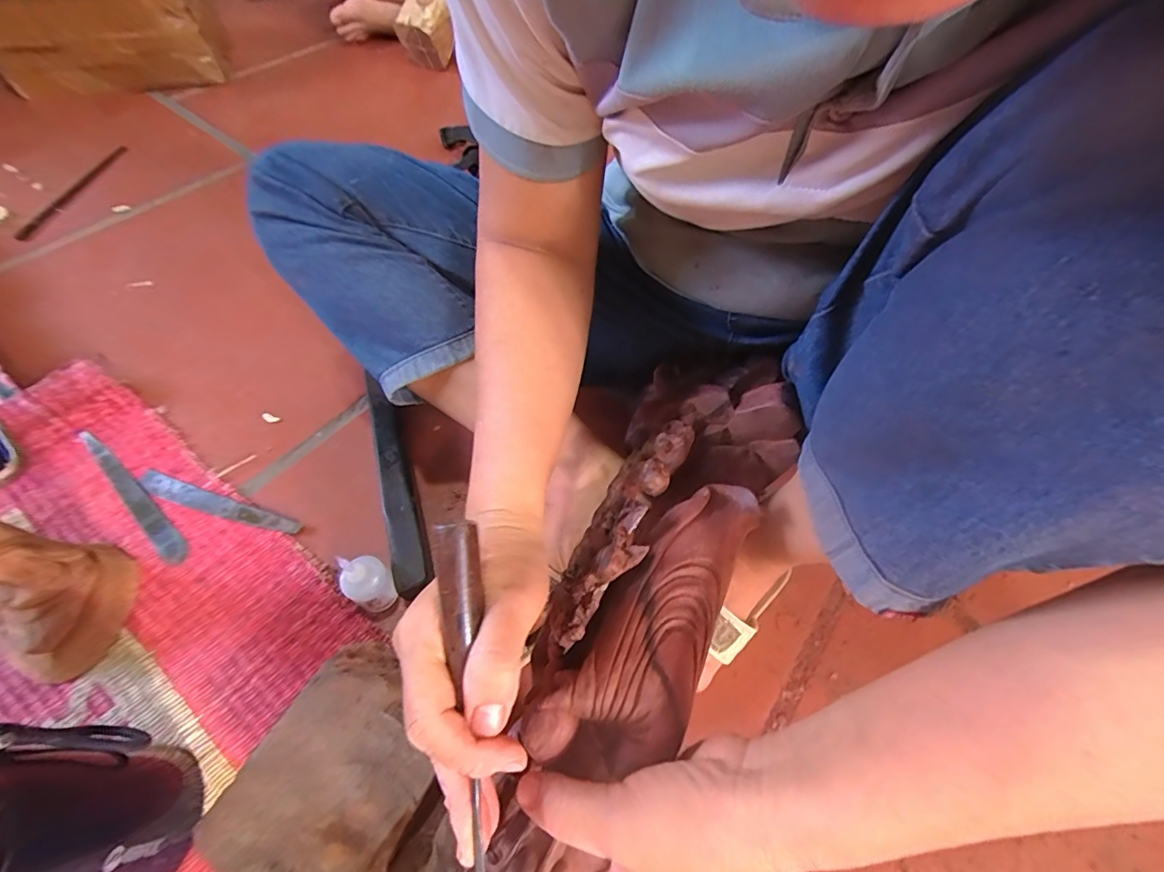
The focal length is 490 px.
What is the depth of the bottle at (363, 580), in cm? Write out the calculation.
Edges: (338, 584), (394, 584)
Real span: about 4.6 cm
Apparent span = 394 - 338 = 56 px
Distance from the camera = focal length * real span / apparent span = 490 * 4.6 / 56 = 40.2 cm
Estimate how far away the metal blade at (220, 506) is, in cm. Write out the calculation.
Edges: (140, 477), (298, 533)
Real span: about 16.1 cm
Apparent span = sqrt((298 - 140)^2 + (533 - 477)^2) = 168 px
Distance from the camera = focal length * real span / apparent span = 490 * 16.1 / 168 = 47.0 cm
